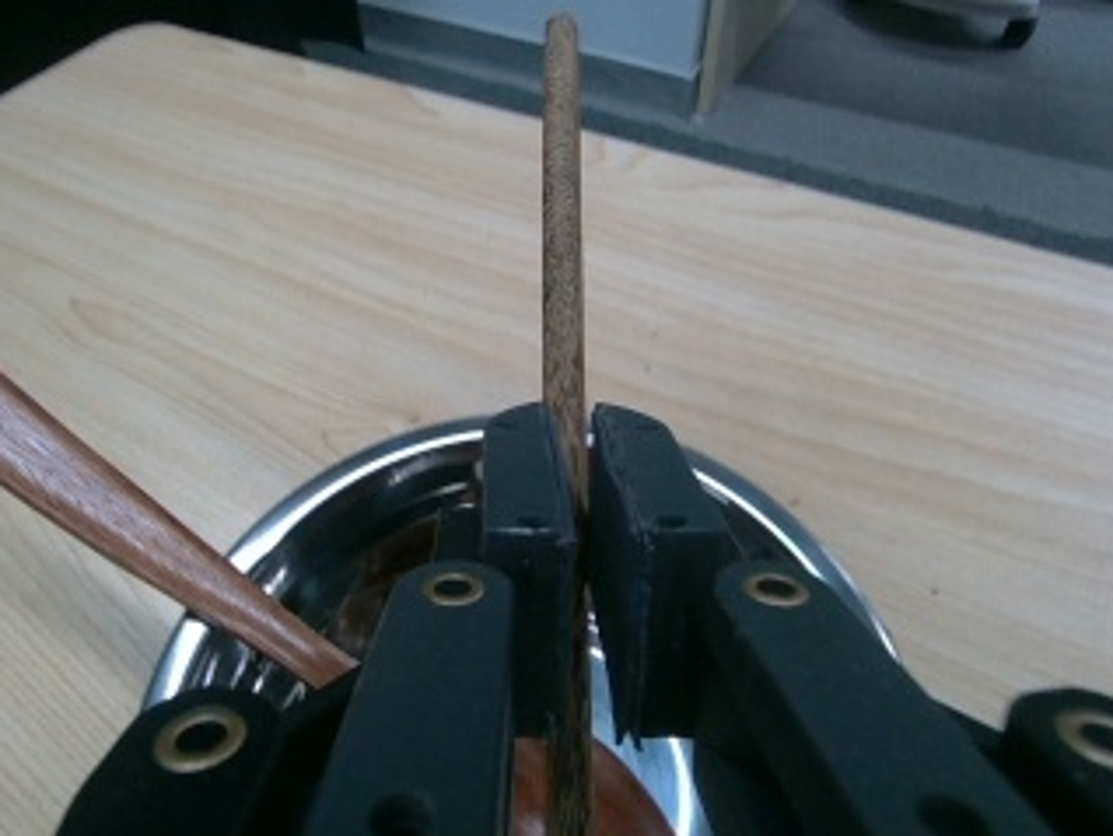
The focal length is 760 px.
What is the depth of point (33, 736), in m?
0.183
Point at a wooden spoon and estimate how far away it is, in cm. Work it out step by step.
Pixel: (82, 480)
Edges: (91, 548), (137, 486)
Apparent span = √((137 - 91)² + (548 - 486)²) = 77 px
True span ≈ 1.4 cm
Distance from the camera = focal length × true span / apparent span = 760 × 1.4 / 77 = 13.8 cm
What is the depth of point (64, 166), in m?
0.339
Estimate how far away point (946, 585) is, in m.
0.194
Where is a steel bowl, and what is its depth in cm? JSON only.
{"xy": [764, 515], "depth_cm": 14.8}
